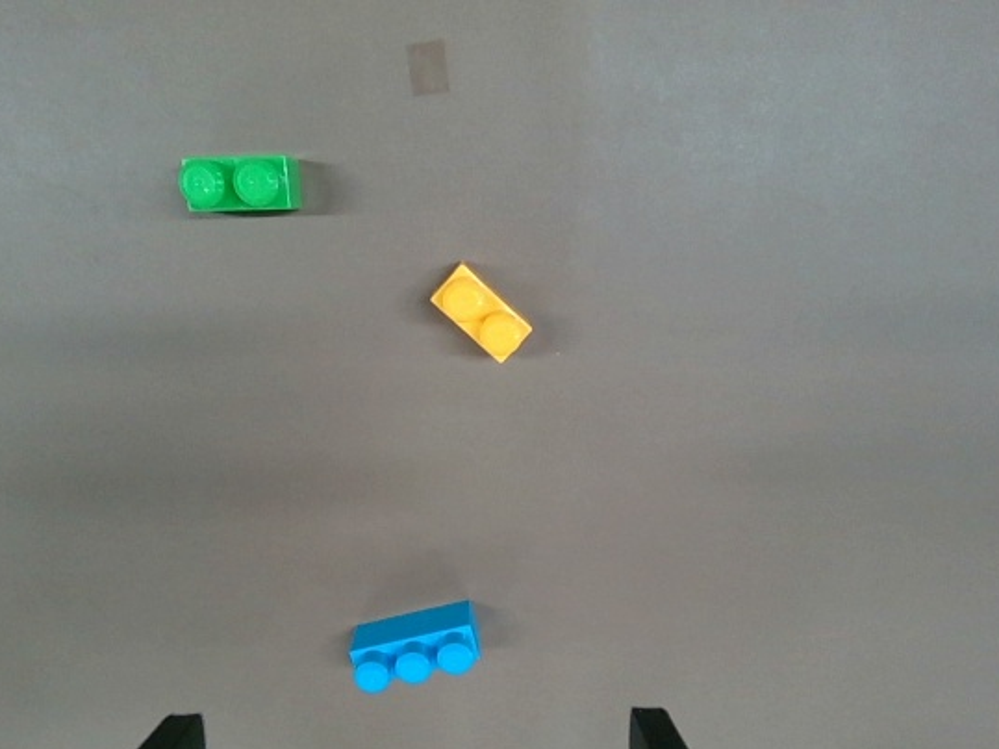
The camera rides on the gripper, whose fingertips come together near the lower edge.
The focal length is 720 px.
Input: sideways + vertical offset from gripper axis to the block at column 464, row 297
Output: 0.008 metres to the right, 0.134 metres up.
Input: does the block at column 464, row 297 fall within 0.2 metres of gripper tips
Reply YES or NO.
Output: NO.
